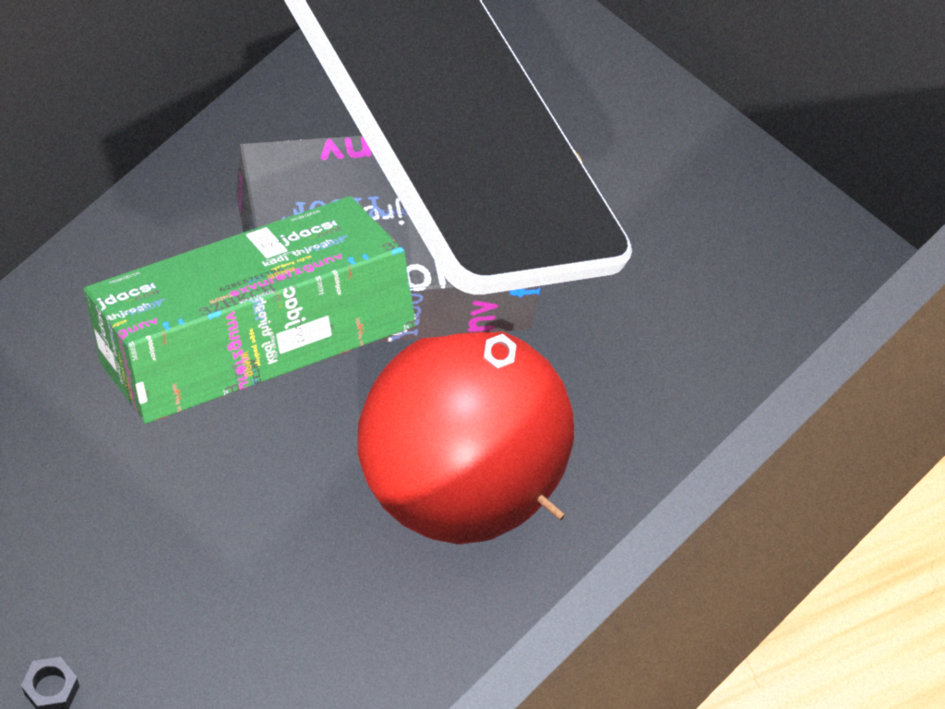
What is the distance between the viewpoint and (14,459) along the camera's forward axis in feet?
3.399

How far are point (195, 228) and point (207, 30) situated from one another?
71 millimetres

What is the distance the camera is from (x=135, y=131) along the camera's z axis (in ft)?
3.525

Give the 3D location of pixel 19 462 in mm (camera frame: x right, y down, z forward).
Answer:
(-156, 37, 1035)

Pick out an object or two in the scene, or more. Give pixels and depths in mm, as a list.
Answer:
- nut [44, 671]: 994 mm

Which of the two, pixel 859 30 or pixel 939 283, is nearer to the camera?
pixel 939 283

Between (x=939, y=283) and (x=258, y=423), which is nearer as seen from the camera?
(x=939, y=283)

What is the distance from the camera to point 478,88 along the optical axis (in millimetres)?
1000

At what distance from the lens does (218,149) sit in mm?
1096

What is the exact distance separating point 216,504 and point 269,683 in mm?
69

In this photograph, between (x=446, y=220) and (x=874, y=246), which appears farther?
(x=874, y=246)

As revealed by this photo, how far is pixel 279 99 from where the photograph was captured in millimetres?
1106

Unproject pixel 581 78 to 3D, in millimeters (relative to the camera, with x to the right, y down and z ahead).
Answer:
(41, -102, 1111)

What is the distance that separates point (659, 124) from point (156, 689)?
282 mm

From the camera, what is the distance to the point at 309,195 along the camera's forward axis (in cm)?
97.9

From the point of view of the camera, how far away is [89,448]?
3.406ft

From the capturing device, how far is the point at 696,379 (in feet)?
3.449

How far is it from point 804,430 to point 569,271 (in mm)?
129
